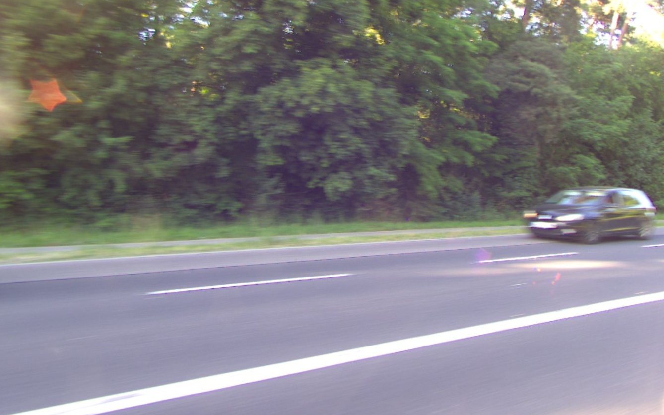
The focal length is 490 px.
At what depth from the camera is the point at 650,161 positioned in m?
31.2

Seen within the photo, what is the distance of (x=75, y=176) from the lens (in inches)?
559

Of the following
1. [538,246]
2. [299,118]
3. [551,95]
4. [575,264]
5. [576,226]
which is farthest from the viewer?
[551,95]

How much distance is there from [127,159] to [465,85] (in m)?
14.4

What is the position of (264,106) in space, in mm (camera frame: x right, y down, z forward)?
(-2064, -2933, 14582)

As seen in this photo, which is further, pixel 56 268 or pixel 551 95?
pixel 551 95

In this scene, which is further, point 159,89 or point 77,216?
point 159,89

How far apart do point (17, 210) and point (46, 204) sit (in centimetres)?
877

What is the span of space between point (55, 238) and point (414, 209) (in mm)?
13350

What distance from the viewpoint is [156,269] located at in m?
7.84

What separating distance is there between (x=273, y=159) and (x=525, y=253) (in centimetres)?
855

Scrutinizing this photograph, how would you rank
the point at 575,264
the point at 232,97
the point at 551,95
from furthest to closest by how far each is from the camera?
the point at 551,95
the point at 232,97
the point at 575,264

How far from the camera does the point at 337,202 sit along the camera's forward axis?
1904 cm

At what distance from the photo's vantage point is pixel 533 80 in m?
21.4

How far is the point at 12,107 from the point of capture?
13145mm

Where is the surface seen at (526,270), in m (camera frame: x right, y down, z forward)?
(3.36, 1.04, 8.66)

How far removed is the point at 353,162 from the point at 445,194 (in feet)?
21.9

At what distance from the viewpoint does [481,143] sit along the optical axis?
22506 millimetres

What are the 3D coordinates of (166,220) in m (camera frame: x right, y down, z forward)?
(-5.12, 0.39, 14.97)

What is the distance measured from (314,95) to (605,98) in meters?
24.4

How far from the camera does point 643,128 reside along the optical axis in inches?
1158

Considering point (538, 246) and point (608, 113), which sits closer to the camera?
point (538, 246)

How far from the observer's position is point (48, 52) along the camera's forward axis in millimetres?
14384
